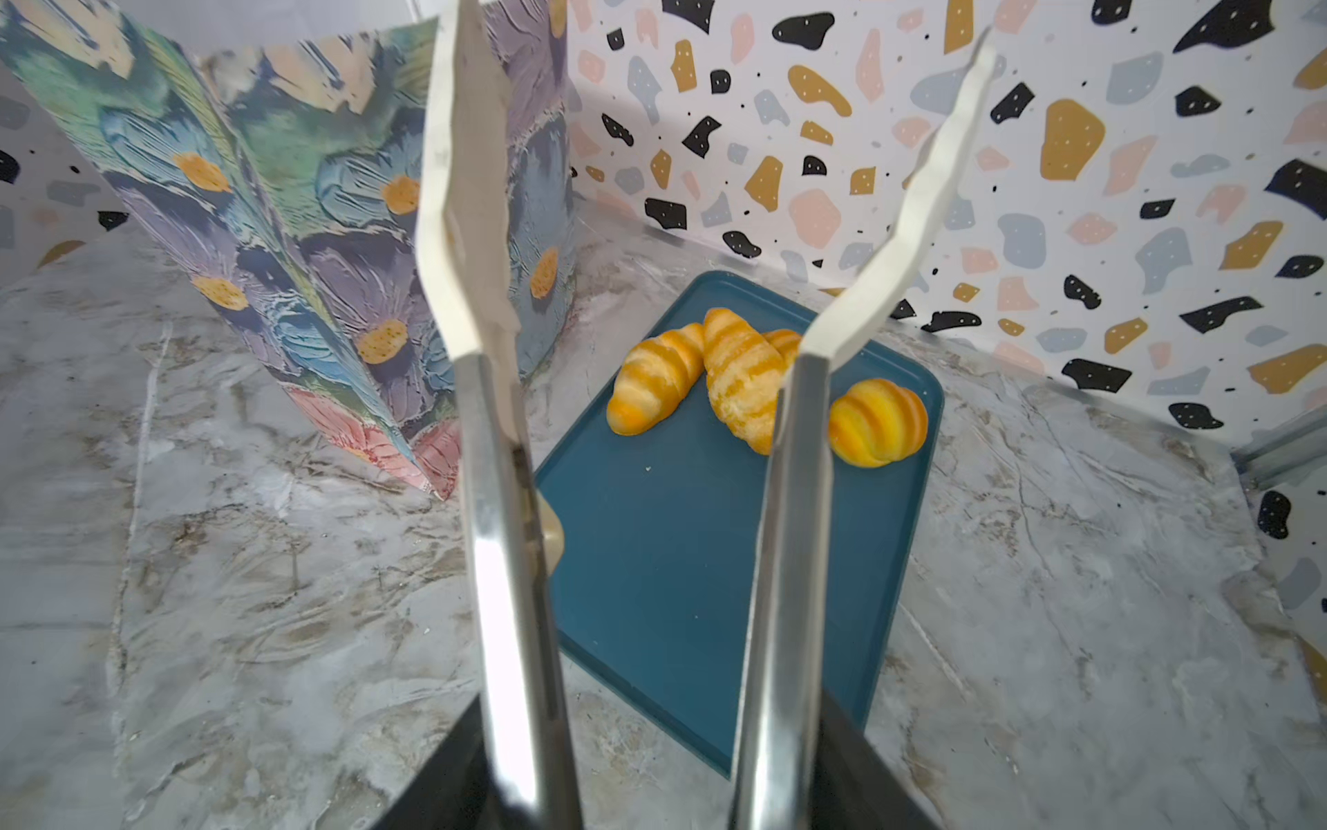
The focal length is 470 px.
> How far do you reckon the blue tray at column 656, row 496 is from the ridged golden roll at column 878, row 416?
18.6 centimetres
> How wide must the gripper open to fit around the striped golden toy croissant at column 661, row 367?
5.9 centimetres
> What is the depth value of the ridged golden roll at column 878, row 416?
37.2 centimetres
> I want to know how far the striped golden toy croissant at column 661, row 367 is from the camera.
39.0 centimetres
